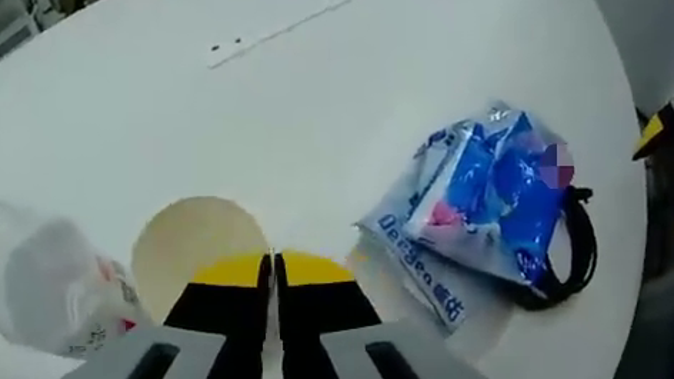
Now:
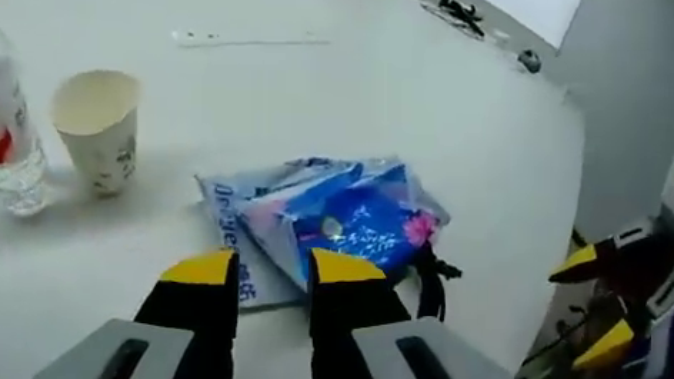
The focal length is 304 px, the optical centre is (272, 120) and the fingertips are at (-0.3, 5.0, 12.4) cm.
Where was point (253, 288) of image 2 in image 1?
[457, 301]
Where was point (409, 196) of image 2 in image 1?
[537, 141]
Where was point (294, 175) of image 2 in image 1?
[427, 164]
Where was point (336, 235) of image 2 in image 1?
[505, 209]
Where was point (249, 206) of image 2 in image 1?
[420, 226]
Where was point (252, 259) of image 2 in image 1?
[446, 276]
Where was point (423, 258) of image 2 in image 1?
[567, 194]
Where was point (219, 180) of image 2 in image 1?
[378, 215]
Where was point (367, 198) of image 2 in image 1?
[515, 161]
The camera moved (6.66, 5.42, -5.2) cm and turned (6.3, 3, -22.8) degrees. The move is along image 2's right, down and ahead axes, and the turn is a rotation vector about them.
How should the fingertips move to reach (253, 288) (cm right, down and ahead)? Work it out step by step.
Same point in image 1: (457, 301)
Lens distortion: too large to triangulate
Depth ≈ 18.5 cm
Right of the camera ≈ -1.3 cm
Down from the camera ≈ 11.4 cm
From the fingertips = (right, down, depth) − fingertips = (-1.3, 11.4, 18.5) − (-0.3, 5.0, 12.4) = (-1.0, 6.4, 6.1) cm
Would closing now pinch that exact spot? no
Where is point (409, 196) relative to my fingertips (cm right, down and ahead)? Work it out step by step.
Same point in image 1: (537, 141)
Lens distortion: too large to triangulate
Depth ≈ 23.2 cm
Right of the camera ≈ 11.5 cm
Down from the camera ≈ 6.4 cm
From the fingertips = (right, down, depth) − fingertips = (11.5, 6.4, 23.2) − (-0.3, 5.0, 12.4) = (11.8, 1.4, 10.8) cm
Would closing now pinch that exact spot? no
